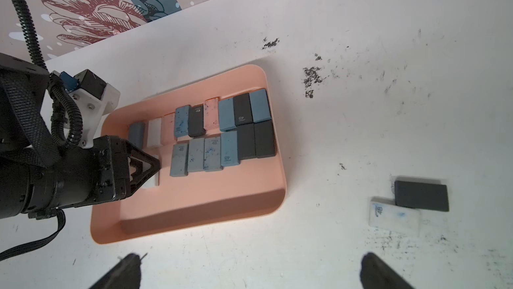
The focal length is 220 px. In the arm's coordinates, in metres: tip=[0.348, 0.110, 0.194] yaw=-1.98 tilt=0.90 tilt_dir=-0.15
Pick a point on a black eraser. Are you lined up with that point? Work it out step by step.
Black eraser: pixel (421, 195)
Going straight down, the gripper lands at: (301, 248)
Gap right in the picture ≈ 0.128 m
Gap up in the picture ≈ 0.049 m
Picture right, in the arm's axes = (cos(yaw), sin(yaw)) = (cos(-1.98), sin(-1.98)) = (-0.398, -0.917)
Picture up, in the arm's axes = (-sin(yaw), cos(yaw)) = (0.917, -0.398)
Move = gap right · picture right + gap up · picture up = 0.128 · (-0.398, -0.917) + 0.049 · (0.917, -0.398) = (-0.006, -0.137) m
Target = tip + move = (0.348, 0.110) + (-0.006, -0.137) = (0.342, -0.027) m
Distance to move = √((-0.006)² + (-0.137)²) = 0.137 m
Lined up (within 0.02 m)? 0.137 ≥ 0.02, so no
